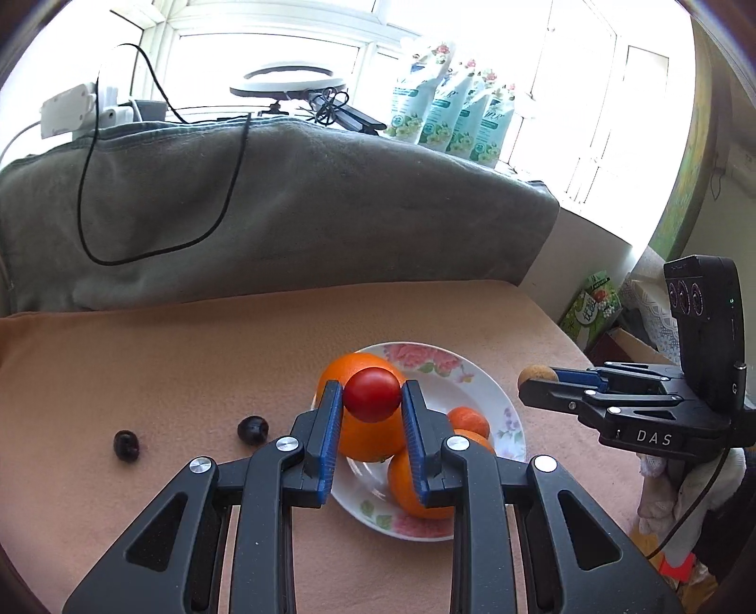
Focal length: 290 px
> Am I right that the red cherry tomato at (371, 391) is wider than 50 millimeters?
No
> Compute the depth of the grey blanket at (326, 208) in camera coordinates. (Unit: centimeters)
~26.2 centimeters
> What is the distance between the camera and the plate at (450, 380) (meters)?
~0.265 meters
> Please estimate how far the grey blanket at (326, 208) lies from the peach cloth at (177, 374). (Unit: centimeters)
~20.9 centimeters
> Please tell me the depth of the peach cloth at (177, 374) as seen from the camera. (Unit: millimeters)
~214 millimeters
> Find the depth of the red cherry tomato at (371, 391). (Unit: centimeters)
~11.2 centimeters
